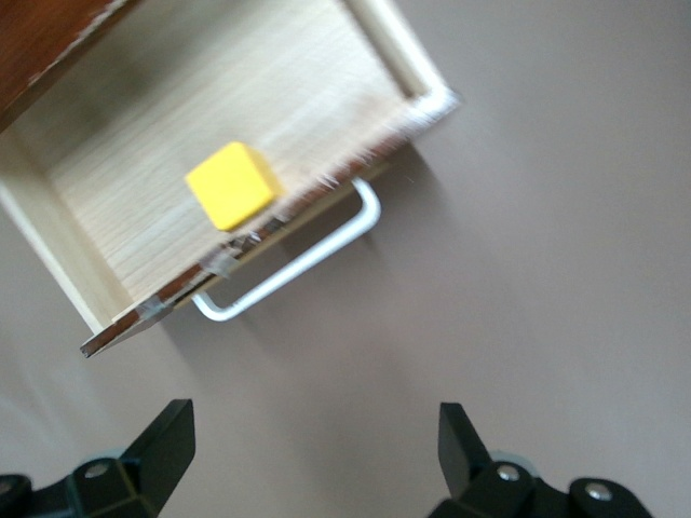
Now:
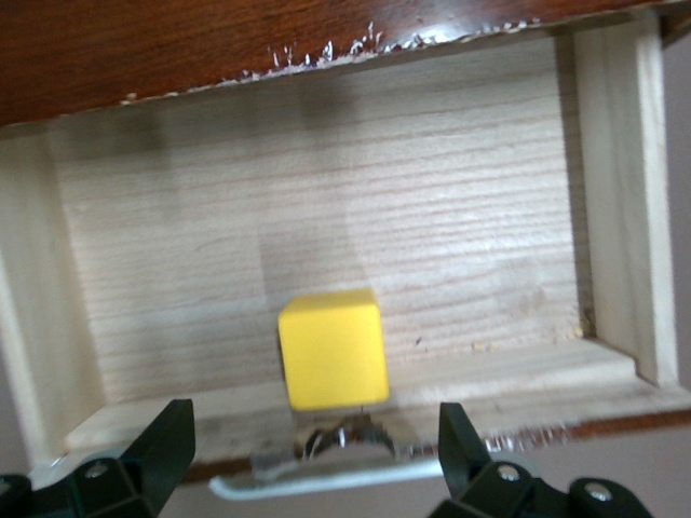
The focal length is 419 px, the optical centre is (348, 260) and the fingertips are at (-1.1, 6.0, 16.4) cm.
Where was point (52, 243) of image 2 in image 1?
[60, 213]
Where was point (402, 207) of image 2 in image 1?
[252, 90]
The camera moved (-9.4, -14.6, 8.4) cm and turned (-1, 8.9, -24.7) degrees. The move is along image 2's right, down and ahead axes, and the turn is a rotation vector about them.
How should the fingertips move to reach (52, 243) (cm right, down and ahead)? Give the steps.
Match in image 1: (60, 213)
Lens distortion: small
Without the rotation = (60, 213) rotated by (1, -8.9, 24.7) degrees = (9, 53)
Parallax in y = 53 - 243 = -190 px
Pixels from centre = 53 - 260 = -207 px
Depth = (focal length × move down - pixels from centre × move ahead) / parallax = (419 × (-14.6) - (-207) × 8.4) / (-190) = (-6117.4 - (-1738.8)) / (-190) = -4378.6 / (-190) = 23.0 cm
Right of the camera ≈ -16.4 cm
Down from the camera ≈ -1.0 cm
Offset = (right, down, depth) - fingertips = (-16.4, -1.0, 23.0) - (-1.1, 6.0, 16.4) = (-15.3, -7.0, 6.6) cm
Would closing now pinch that exact spot? no
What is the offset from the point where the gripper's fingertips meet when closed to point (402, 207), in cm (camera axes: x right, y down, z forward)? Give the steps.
Match in image 1: (252, 90)
Lens distortion: small
Without the rotation = (252, 90) rotated by (1, -8.9, 24.7) degrees = (268, 36)
Parallax in y = 36 - 207 = -171 px
Pixels from centre = 36 - 260 = -224 px
Depth = (focal length × move down - pixels from centre × move ahead) / parallax = (419 × (-14.6) - (-224) × 8.4) / (-171) = (-6117.4 - (-1881.6)) / (-171) = -4235.8 / (-171) = 24.8 cm
Right of the camera = (x - centre x) × depth / focal length = (402 - 348) × 24.8 / 419 = 3.2 cm
Down from the camera = (y - centre y) × depth / focal length = (207 - 260) × 24.8 / 419 = -3.1 cm
Offset = (right, down, depth) - fingertips = (3.2, -3.1, 24.8) - (-1.1, 6.0, 16.4) = (4.3, -9.1, 8.4) cm
Would closing now pinch that exact spot? no
